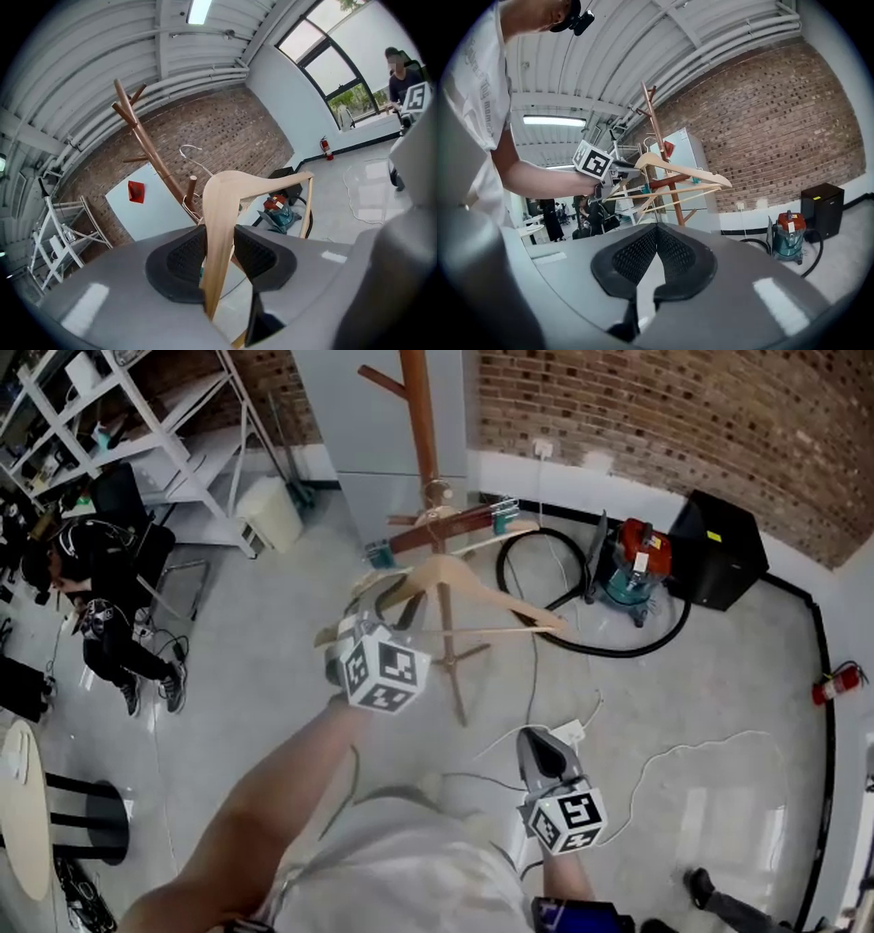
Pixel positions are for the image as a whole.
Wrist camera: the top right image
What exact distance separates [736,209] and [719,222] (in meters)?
0.30

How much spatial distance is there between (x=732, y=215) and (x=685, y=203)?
2.694 feet

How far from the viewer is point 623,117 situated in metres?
2.18

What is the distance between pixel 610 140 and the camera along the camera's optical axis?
9.454 feet

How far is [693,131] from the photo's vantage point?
1.50 meters

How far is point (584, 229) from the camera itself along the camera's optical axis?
1.37 meters

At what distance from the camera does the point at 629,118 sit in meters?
2.19

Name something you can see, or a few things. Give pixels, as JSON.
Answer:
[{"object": "held hanger", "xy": [683, 171]}]

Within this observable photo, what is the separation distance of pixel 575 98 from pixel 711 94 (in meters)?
2.33

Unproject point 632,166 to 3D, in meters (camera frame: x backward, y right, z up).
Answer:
(-0.359, -0.092, 0.017)

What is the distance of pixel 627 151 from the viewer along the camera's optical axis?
88.02 inches

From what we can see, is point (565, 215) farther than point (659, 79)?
Yes

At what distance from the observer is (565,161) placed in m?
3.63

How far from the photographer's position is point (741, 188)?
1124mm

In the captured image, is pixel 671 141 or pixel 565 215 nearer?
pixel 671 141

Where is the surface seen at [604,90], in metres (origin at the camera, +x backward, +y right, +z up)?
(-1.507, -1.013, 1.533)

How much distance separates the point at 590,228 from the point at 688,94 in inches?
109.65

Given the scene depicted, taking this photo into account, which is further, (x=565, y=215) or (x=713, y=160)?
(x=565, y=215)
